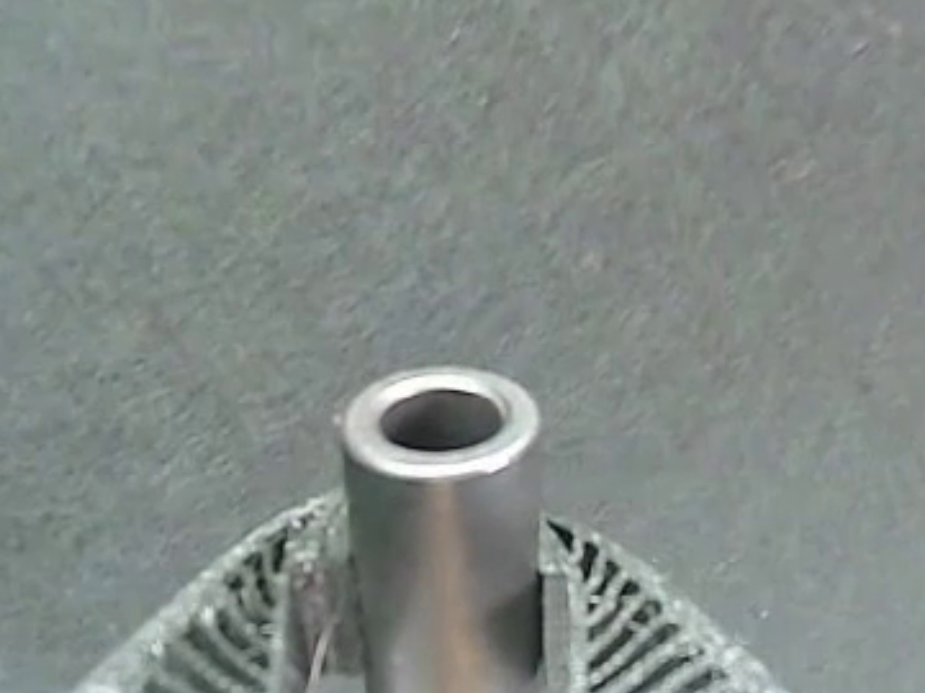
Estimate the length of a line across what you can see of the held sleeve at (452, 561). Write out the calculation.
True span ≈ 1.8 cm
Endpoints: (354, 564), (538, 559)
Span in the image = √((538 − 354)² + (564 − 559)²) = 184 px
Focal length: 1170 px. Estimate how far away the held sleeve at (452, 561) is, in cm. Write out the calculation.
Depth = focal length × true span ÷ span in the image = 1170 × 1.8 ÷ 184 = 11.4 cm
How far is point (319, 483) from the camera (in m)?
0.20
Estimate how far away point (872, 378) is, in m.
0.27
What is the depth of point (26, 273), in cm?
18.4
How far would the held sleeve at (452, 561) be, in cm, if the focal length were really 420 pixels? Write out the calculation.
Depth = focal length × true span ÷ span in the image = 420 × 1.8 ÷ 184 = 4.1 cm
